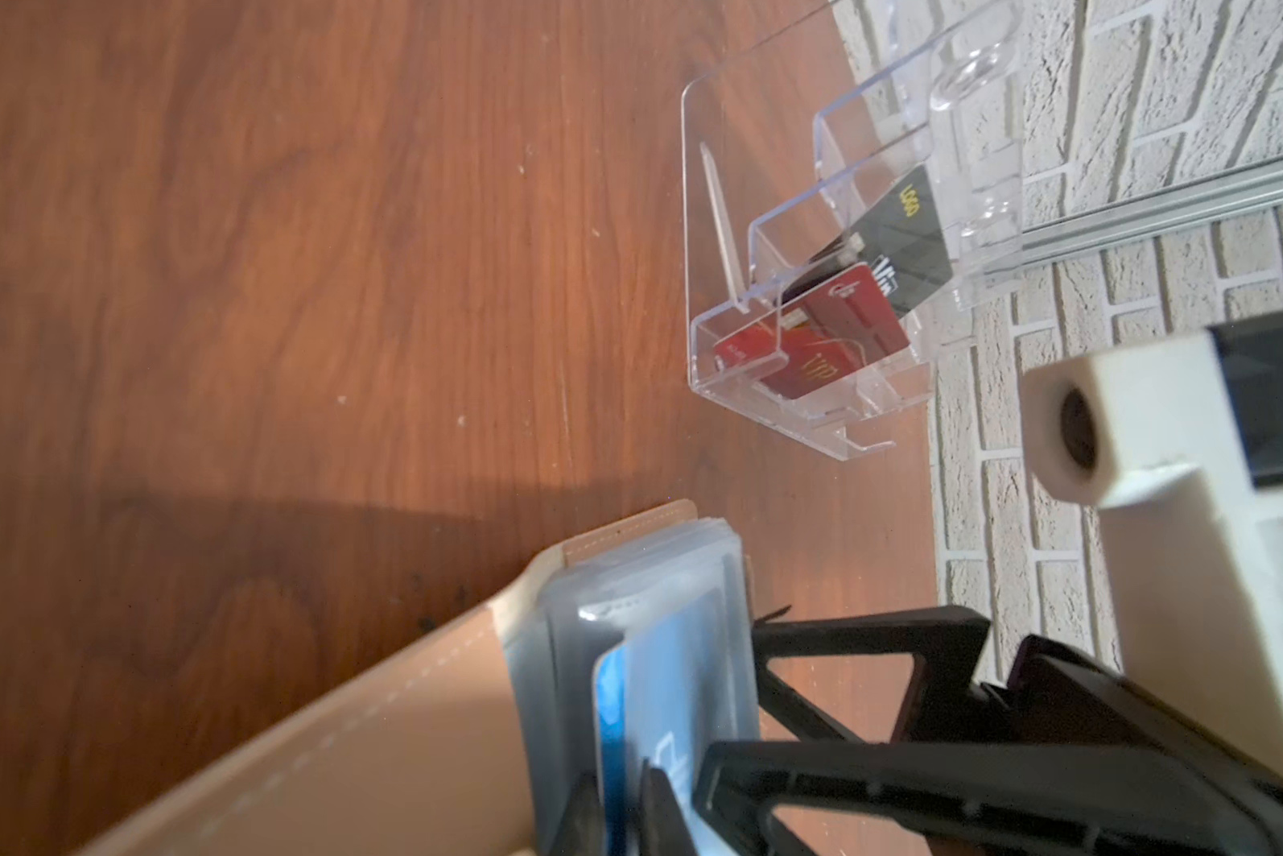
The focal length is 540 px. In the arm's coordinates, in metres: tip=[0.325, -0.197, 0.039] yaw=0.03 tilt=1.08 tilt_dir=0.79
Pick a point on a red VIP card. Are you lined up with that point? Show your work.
Red VIP card: pixel (843, 330)
Where the gripper would land if it went straight down: (617, 785)
Offset right in the image ≈ 0.117 m
Offset up in the image ≈ 0.120 m
Image right, in the arm's axes = (cos(yaw), sin(yaw)) = (cos(0.03), sin(0.03)) = (1.000, 0.030)
Image up, in the arm's axes = (-sin(yaw), cos(yaw)) = (-0.030, 1.000)
Move = offset right × image right + offset up × image up = 0.117 × (1.000, 0.030) + 0.120 × (-0.030, 1.000) = (0.113, 0.124) m
Target = tip + move = (0.325, -0.197) + (0.113, 0.124) = (0.438, -0.073) m
Length of the move = √(0.113² + 0.124²) = 0.168 m
Lined up (within 0.02 m)? 0.168 ≥ 0.02, so no
